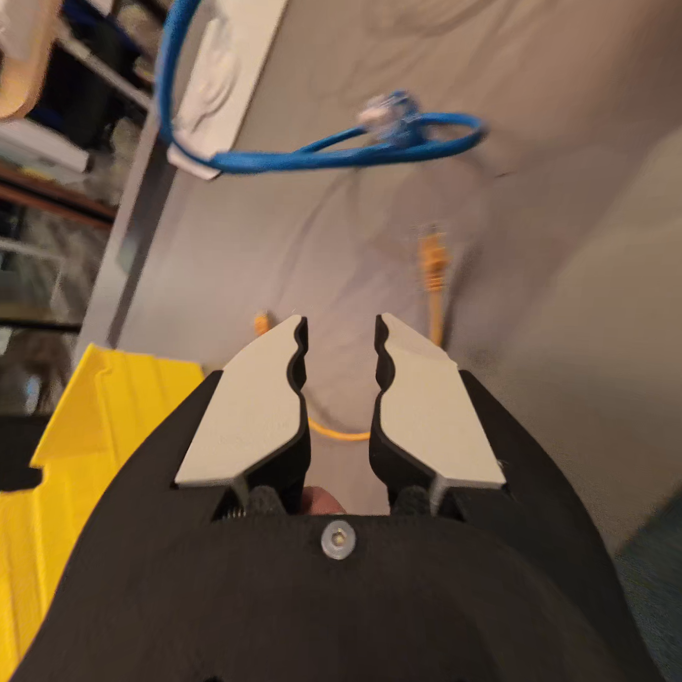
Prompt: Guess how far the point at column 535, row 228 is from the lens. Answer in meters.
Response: 0.164 meters.

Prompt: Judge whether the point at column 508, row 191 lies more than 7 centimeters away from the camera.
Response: Yes.

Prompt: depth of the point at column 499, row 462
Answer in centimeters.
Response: 6.5 centimeters.

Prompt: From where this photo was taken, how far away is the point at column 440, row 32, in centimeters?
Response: 20.6 centimeters.

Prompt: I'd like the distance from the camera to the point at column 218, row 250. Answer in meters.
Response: 0.340 meters.

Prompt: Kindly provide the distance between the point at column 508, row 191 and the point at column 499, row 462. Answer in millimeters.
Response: 172 millimeters.

